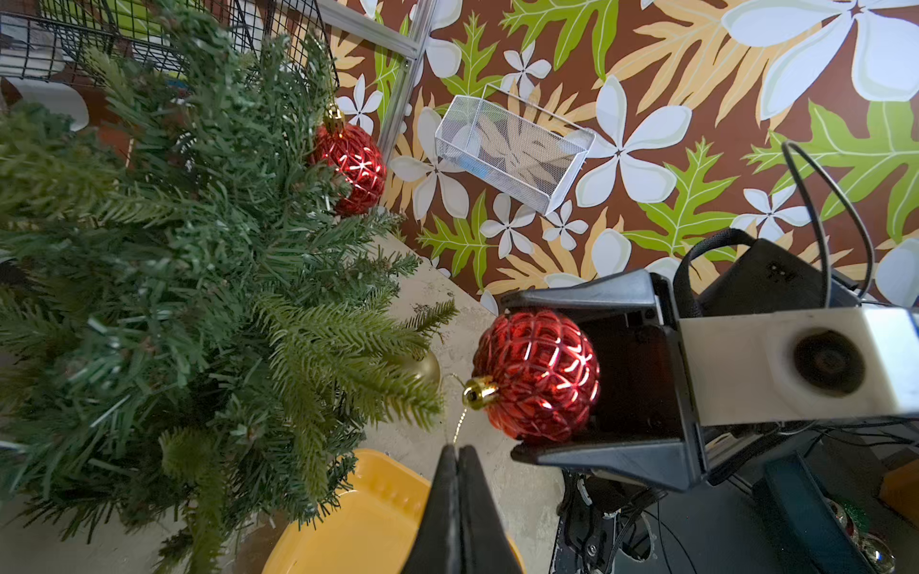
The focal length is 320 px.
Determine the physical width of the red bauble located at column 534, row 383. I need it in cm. The physical width of the red bauble located at column 534, row 383 comes out to 5.0 cm.
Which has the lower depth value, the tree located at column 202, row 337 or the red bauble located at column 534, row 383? Between the tree located at column 202, row 337 and the red bauble located at column 534, row 383, the one that comes first in depth is the red bauble.
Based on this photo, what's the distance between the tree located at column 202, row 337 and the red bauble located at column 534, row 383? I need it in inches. The actual distance between the tree located at column 202, row 337 and the red bauble located at column 534, row 383 is close to 5.6 in.
